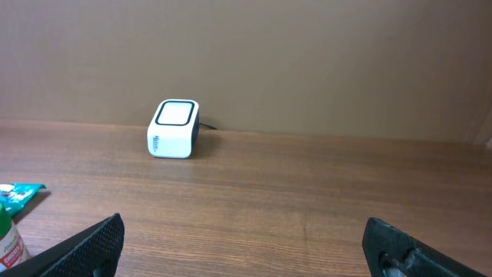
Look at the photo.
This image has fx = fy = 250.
If air were blown at the teal pouch at pixel 18,193 from the photo's middle outward, which way would the teal pouch at pixel 18,193 be pushed, left or right? Return JSON.
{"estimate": "left"}
Which way, left or right, should the robot turn its wrist to bring the can at pixel 14,254 to the middle of the picture? Return JSON.
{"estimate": "left"}
Treating the image as a 2D array with row 0 at the bottom, is the can at pixel 14,254 in a higher-numbered row than the teal pouch at pixel 18,193? Return JSON.
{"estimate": "no"}
